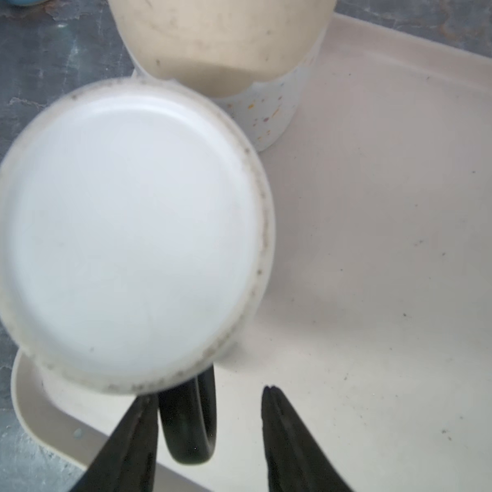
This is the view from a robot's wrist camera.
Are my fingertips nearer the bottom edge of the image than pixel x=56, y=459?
No.
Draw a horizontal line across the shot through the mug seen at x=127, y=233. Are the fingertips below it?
Yes.
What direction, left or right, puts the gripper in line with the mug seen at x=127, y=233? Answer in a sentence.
Horizontally, the mug seen at x=127, y=233 is offset from the gripper to the left.
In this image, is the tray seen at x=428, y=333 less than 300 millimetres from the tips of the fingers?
Yes
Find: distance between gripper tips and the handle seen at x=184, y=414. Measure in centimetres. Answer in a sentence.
Distance from the claw tips to the handle seen at x=184, y=414 is estimated at 1.0 centimetres.
